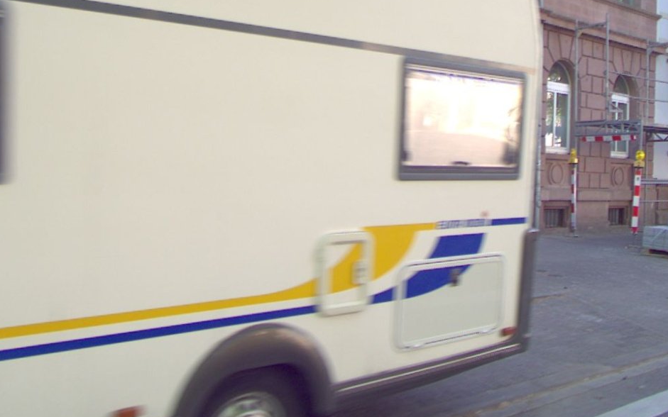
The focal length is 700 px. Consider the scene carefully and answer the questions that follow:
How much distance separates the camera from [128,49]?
106 inches

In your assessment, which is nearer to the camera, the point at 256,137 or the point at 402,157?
the point at 256,137

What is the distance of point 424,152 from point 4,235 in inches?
85.8

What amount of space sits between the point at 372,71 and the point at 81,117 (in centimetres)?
150

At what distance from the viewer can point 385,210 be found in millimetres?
3694

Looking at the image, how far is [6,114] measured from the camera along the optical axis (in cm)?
250

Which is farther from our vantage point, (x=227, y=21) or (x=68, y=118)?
(x=227, y=21)

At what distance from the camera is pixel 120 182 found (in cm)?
282

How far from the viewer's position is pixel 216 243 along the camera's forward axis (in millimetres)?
3116

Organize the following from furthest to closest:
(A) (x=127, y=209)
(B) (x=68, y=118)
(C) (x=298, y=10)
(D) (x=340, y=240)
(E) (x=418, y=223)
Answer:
(E) (x=418, y=223) → (D) (x=340, y=240) → (C) (x=298, y=10) → (A) (x=127, y=209) → (B) (x=68, y=118)

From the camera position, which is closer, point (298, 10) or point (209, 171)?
point (209, 171)

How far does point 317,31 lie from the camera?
3.27 metres

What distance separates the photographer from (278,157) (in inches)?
128

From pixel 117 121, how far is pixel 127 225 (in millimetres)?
404

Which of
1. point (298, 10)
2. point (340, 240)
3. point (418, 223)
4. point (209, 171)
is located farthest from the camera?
point (418, 223)

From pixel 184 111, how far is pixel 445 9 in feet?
5.41

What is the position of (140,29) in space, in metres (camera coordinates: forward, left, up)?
(2.80, 0.77, 0.69)

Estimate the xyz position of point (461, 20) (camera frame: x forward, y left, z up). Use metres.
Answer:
(3.91, -0.71, 1.01)

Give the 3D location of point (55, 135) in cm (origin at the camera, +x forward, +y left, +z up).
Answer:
(261, 104, 26)

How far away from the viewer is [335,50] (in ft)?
11.2

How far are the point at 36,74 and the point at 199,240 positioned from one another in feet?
3.06

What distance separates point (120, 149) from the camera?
277 centimetres

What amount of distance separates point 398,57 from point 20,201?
77.5 inches
